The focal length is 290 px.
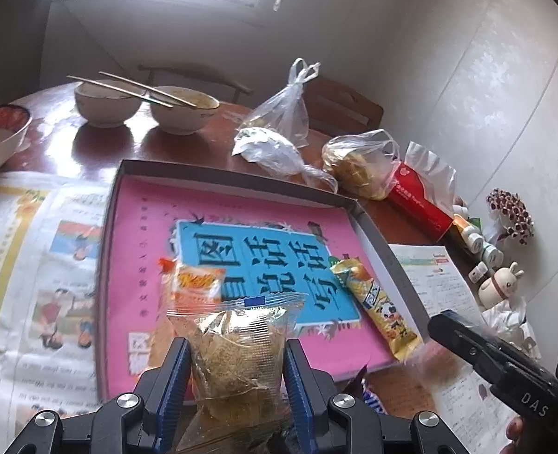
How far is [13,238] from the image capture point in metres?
0.165

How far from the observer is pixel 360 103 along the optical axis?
4.059 feet

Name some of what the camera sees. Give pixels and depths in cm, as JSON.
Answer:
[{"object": "dark tray", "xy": [377, 242], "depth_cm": 35.5}]

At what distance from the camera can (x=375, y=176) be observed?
51.6cm

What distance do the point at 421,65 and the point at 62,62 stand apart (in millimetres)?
1544

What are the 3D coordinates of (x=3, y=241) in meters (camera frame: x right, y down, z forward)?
(-0.228, 0.001, 0.157)

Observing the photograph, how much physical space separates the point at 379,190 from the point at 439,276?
19.3cm

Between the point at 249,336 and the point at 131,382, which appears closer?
the point at 249,336

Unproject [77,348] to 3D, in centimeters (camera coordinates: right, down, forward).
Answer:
(-13.0, 7.6, 14.0)

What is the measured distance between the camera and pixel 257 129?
1.471 feet

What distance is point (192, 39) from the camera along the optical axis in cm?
99.6

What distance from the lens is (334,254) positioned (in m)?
0.326

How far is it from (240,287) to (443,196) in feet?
1.695

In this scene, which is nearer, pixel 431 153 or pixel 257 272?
pixel 257 272

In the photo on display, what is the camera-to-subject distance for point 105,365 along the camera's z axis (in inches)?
5.08

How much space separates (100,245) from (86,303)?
0.047 m

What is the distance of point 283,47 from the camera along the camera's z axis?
3.755 feet
